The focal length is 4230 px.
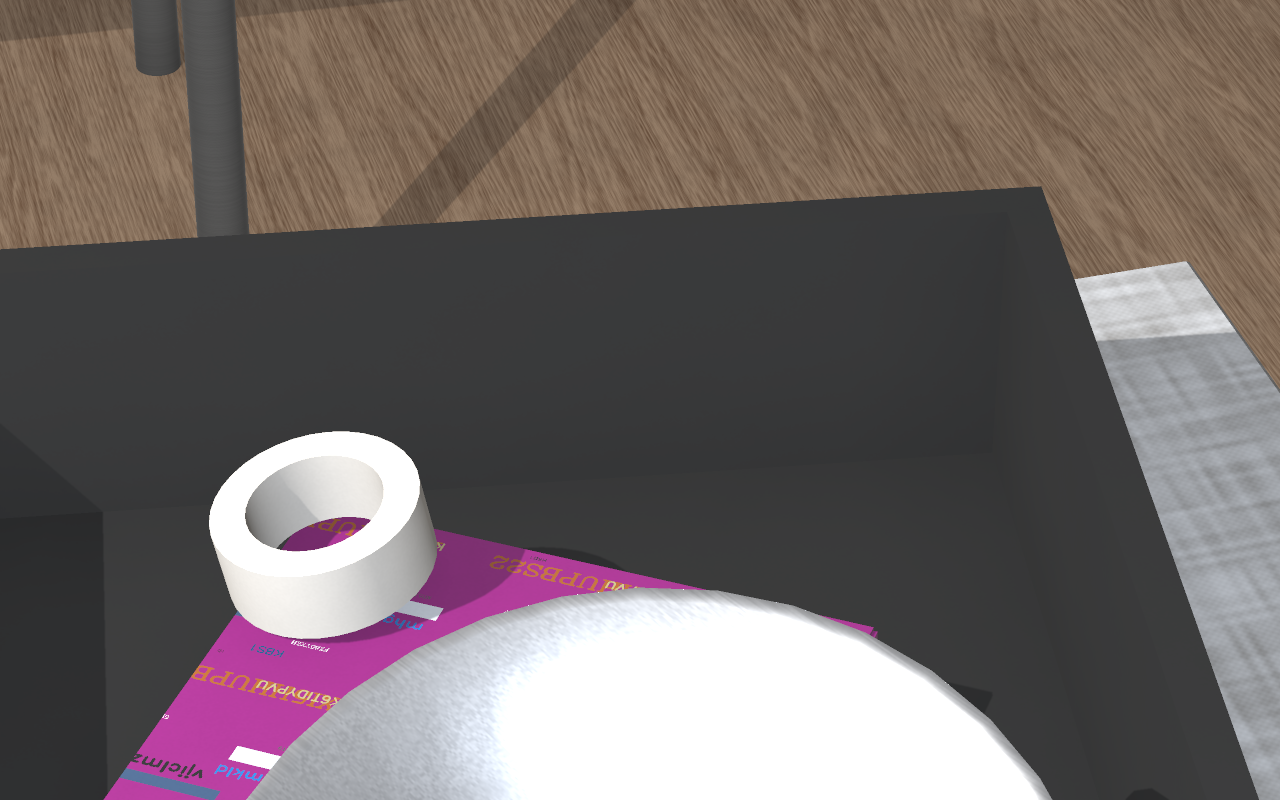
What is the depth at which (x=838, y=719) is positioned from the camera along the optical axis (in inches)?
32.75

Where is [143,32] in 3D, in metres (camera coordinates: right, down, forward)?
(-0.307, -0.227, 2.615)

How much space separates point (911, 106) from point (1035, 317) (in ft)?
5.32

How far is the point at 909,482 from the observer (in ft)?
3.45

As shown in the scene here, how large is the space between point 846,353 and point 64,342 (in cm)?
19.1

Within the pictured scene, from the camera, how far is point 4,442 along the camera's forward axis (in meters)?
1.03

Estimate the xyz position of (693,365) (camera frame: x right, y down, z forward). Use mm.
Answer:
(13, -8, 1036)

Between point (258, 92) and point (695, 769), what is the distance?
1813 mm

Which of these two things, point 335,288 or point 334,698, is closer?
point 334,698

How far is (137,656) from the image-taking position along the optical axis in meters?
1.00

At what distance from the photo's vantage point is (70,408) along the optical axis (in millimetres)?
1023

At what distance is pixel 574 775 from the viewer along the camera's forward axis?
84.1cm

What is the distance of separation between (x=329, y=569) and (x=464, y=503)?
0.12 meters

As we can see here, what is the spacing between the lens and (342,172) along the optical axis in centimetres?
254.1

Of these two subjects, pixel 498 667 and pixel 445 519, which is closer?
pixel 498 667

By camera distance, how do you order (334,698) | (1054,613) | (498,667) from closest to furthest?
(498,667) → (334,698) → (1054,613)

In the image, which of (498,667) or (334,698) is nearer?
(498,667)

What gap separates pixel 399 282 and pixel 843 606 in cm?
13.2

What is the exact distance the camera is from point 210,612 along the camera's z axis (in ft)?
3.31

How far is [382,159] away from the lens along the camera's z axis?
2553mm

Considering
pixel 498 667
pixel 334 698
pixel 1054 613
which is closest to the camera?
pixel 498 667

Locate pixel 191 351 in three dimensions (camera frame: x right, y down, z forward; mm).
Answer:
(-108, -12, 1017)
